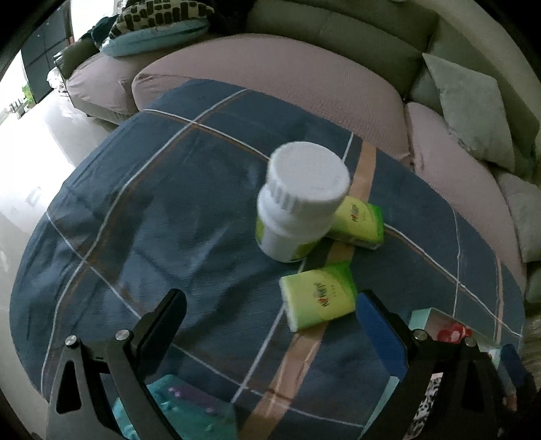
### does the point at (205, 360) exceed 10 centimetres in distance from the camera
yes

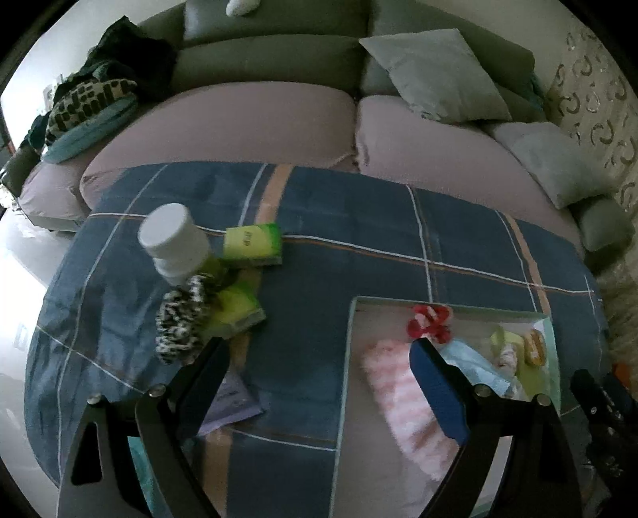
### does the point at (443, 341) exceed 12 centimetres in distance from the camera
yes

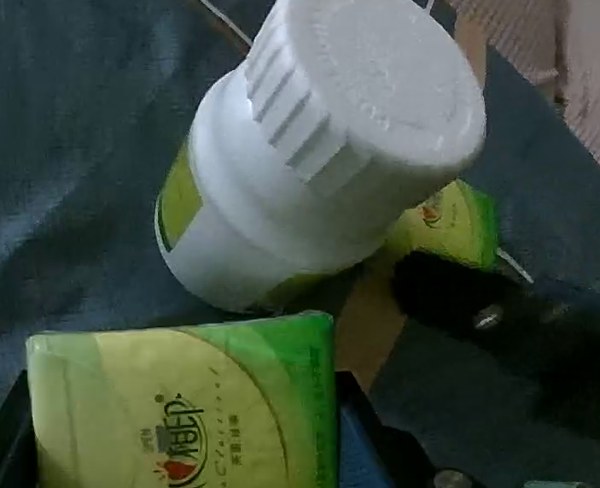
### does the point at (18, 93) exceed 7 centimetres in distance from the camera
yes

